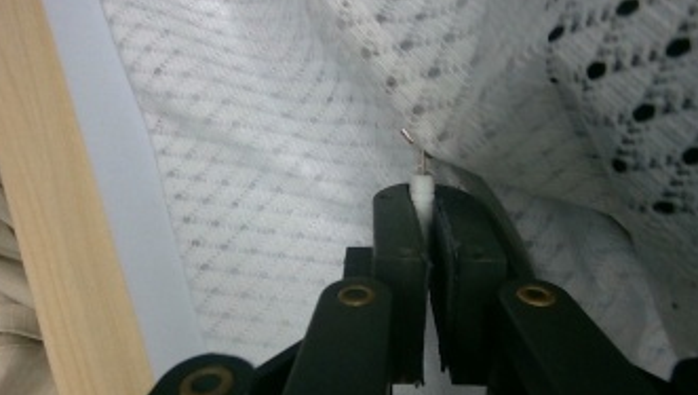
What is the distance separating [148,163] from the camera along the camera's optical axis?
0.455 feet

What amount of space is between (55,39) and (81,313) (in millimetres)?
89

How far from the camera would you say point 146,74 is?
0.14m

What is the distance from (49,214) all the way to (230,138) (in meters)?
0.08

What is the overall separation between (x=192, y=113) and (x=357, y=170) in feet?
0.17

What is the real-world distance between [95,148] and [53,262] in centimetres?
4.8

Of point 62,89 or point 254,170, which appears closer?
point 254,170

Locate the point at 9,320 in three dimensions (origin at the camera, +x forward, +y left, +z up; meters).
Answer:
(0.211, 0.148, -0.054)

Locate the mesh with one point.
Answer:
[251, 102]

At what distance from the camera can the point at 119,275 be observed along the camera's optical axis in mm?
157

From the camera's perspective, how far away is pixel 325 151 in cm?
12.8

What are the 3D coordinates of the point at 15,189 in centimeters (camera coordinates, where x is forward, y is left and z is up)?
(16.8, 11.6, 0.3)

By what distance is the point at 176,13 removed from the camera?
0.14 m

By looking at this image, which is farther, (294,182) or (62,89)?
(62,89)

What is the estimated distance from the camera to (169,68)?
0.461 feet

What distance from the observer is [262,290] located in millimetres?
126

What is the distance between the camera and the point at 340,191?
122mm

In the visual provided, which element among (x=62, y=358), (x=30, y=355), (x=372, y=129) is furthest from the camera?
(x=30, y=355)
